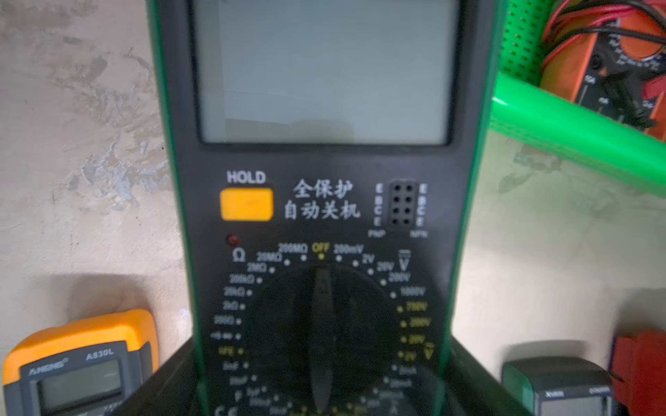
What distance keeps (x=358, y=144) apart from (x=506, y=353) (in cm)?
26.5

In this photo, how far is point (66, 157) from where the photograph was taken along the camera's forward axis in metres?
0.16

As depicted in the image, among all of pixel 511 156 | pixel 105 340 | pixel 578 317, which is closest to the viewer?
pixel 105 340

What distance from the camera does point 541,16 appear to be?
0.18 m

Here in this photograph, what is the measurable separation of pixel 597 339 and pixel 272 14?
1.195 ft

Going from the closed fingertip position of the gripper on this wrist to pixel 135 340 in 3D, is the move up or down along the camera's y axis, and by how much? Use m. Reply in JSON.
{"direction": "down", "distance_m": 0.033}

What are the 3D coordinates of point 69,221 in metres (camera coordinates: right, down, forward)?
(-0.178, 0.013, 0.164)

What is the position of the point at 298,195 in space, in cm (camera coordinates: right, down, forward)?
(-0.6, -0.2, 6.2)

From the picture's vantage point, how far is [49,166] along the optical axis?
0.525ft

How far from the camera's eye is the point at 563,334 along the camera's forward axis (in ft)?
0.72

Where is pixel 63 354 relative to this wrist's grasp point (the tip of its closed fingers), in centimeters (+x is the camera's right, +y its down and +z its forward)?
(-15.5, 3.6, 4.5)

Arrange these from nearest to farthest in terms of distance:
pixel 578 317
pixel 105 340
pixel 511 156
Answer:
pixel 105 340 → pixel 511 156 → pixel 578 317

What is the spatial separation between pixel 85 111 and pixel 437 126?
22.1 cm

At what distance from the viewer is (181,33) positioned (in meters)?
0.06

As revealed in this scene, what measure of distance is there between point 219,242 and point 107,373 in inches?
6.46

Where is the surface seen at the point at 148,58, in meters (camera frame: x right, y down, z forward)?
(-0.121, -0.093, 0.162)

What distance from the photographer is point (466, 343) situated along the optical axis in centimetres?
20.7

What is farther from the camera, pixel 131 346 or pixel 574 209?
pixel 574 209

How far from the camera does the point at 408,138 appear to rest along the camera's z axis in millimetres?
59

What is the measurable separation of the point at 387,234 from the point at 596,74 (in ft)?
0.66

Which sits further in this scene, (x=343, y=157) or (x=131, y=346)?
(x=131, y=346)

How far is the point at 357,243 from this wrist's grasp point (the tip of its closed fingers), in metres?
0.05

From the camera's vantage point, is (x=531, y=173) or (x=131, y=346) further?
(x=531, y=173)

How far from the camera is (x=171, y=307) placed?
6.95 inches

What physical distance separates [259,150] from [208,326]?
50 millimetres

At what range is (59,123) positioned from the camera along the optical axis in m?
0.16

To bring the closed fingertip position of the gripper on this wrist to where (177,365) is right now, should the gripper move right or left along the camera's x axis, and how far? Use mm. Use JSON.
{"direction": "left", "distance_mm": 42}
